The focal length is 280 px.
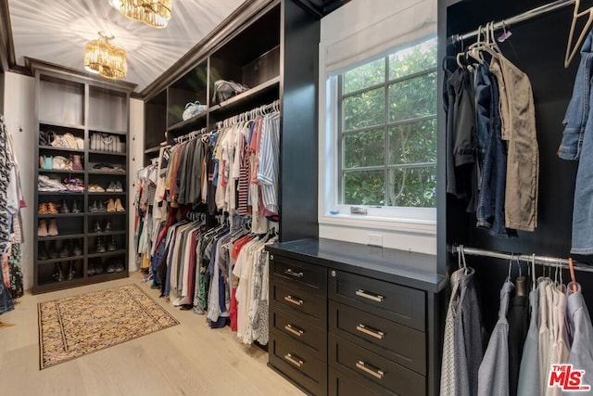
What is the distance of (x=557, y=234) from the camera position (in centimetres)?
123

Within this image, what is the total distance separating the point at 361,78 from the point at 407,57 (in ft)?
1.18

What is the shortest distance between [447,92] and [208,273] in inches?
88.5

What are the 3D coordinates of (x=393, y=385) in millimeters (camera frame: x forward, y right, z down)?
(1246, 429, 829)

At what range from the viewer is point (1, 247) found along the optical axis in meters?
2.11

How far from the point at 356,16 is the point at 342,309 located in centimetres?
199

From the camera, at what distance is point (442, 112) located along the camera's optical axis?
1271 mm

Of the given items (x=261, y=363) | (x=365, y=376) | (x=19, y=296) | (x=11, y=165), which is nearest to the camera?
(x=365, y=376)

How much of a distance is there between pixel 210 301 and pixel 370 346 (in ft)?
5.05

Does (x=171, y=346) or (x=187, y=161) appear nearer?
(x=171, y=346)

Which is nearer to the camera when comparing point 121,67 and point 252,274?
point 252,274

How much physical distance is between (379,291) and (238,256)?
1.15 meters

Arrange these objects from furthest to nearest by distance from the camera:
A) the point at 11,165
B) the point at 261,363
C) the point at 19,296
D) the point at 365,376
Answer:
1. the point at 19,296
2. the point at 11,165
3. the point at 261,363
4. the point at 365,376

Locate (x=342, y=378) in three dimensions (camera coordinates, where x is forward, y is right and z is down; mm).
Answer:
(1438, 235, 924)

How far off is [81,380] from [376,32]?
2.95 m

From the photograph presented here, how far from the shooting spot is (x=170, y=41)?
2.67 m

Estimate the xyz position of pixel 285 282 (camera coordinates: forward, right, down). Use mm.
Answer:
(1754, -66, 526)

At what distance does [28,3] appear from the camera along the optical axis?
2.16 meters

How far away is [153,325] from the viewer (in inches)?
96.8

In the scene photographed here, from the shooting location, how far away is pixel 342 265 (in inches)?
56.8

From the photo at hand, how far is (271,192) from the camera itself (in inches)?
78.2

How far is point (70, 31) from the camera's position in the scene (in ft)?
8.38

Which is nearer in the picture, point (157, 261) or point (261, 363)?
point (261, 363)
